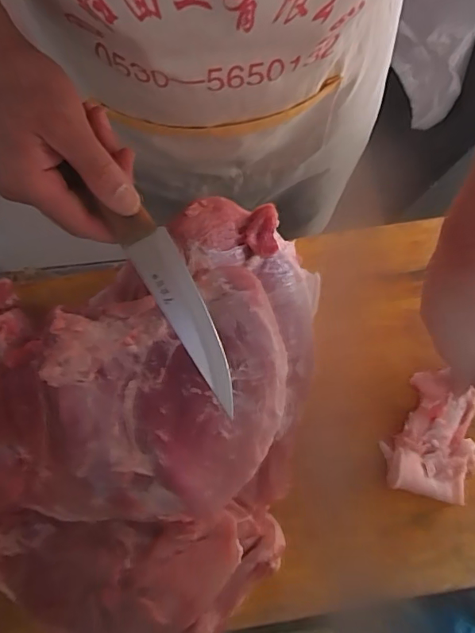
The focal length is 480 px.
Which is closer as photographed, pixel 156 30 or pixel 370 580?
pixel 156 30

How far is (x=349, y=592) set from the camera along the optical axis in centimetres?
47.0

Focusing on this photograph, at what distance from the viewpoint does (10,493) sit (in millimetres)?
379

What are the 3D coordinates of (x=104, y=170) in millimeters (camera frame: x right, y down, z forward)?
(-86, -94, 301)

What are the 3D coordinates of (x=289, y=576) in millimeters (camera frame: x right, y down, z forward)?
(49, 245, 464)

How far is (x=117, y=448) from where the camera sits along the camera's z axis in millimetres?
352

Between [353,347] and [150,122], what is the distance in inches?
11.94

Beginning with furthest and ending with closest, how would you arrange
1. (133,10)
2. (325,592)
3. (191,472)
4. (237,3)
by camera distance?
(325,592) > (191,472) > (133,10) > (237,3)

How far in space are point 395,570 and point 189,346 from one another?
32.0 centimetres

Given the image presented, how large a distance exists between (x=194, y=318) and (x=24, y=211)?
1.476 metres

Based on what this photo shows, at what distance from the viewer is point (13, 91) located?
10.83 inches

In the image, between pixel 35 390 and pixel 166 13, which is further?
pixel 35 390

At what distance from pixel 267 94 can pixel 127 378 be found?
0.875ft

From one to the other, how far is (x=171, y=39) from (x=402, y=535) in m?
0.471

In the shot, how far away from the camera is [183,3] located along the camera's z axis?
28.7 centimetres

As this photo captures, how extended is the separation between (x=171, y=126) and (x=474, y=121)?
0.694m

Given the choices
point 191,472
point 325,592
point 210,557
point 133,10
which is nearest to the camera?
point 133,10

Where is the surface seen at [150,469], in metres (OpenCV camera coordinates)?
(-0.065, 0.113, 0.355)

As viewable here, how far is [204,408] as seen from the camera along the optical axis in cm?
35.0

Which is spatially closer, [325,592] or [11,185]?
[11,185]

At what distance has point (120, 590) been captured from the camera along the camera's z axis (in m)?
0.391

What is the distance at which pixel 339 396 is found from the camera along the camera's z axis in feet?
1.607

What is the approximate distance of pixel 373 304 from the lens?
505mm
